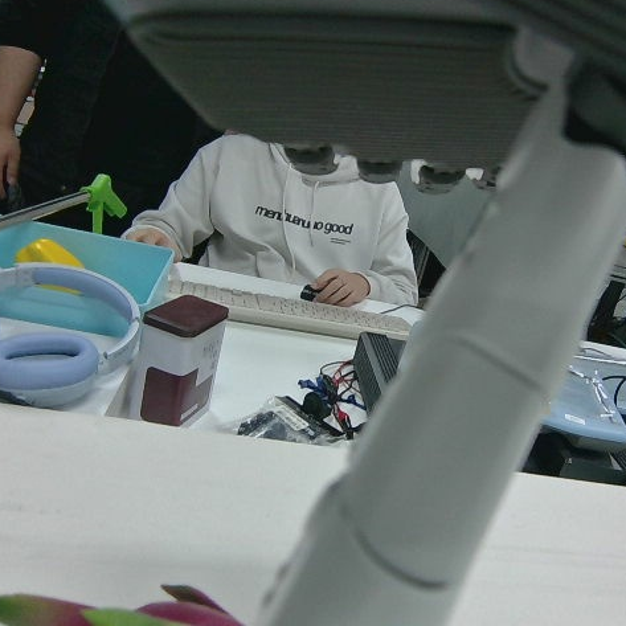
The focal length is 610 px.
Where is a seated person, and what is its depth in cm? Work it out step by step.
Location: (287, 216)
Edges: (178, 179), (408, 246)
Size in the image = sqrt((408 - 178)**2 + (246 - 179)**2) = 240 px
Actual size ~ 55.8 cm
Depth = focal length * actual size / size in the image = 610 * 55.8 / 240 = 141.8 cm
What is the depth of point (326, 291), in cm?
116.3
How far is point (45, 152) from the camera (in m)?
1.347
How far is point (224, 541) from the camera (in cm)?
43.8
